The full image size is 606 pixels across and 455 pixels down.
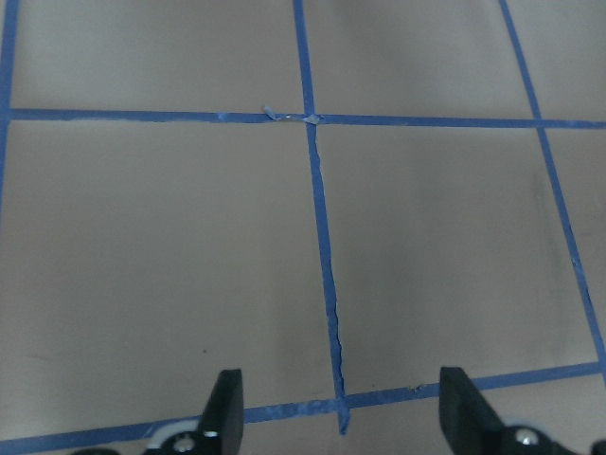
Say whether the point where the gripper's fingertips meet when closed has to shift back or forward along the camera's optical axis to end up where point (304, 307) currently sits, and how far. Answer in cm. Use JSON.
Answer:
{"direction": "forward", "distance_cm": 18.6}

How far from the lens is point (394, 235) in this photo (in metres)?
0.38

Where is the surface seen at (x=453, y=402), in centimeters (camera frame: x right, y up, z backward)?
(4.6, -5.4, -13.7)

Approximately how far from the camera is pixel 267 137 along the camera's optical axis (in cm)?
38.1

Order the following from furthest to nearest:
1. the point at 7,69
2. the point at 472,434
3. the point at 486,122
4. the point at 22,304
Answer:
the point at 486,122 → the point at 7,69 → the point at 22,304 → the point at 472,434

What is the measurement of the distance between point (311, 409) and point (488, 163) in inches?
10.94

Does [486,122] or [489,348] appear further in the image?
[486,122]

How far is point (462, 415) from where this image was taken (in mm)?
128

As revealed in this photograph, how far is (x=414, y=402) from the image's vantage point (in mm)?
344

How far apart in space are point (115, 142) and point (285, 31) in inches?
7.42

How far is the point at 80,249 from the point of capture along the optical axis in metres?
0.32

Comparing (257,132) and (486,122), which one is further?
(486,122)

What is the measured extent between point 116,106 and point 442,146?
291mm

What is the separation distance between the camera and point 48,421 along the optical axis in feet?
0.95

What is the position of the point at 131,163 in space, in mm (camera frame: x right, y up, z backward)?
(-139, 52, -349)

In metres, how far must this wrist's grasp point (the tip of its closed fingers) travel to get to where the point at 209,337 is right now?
0.19

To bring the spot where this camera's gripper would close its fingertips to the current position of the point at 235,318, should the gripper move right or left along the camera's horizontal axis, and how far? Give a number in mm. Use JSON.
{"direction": "left", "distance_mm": 66}

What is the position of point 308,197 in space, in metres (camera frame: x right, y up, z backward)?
(0.002, 0.027, -0.373)

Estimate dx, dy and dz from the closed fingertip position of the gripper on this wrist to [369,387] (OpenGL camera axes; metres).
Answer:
(0.037, -0.065, -0.180)

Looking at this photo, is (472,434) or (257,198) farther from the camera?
(257,198)

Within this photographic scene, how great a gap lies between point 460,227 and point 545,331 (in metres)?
0.12

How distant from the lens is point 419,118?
0.42 m

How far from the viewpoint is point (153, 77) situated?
374 mm

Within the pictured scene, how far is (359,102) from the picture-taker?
41.1 centimetres

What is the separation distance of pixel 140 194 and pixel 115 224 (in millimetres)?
30

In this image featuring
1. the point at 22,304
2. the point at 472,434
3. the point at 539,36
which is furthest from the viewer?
the point at 539,36

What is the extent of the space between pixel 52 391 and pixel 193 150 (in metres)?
0.20
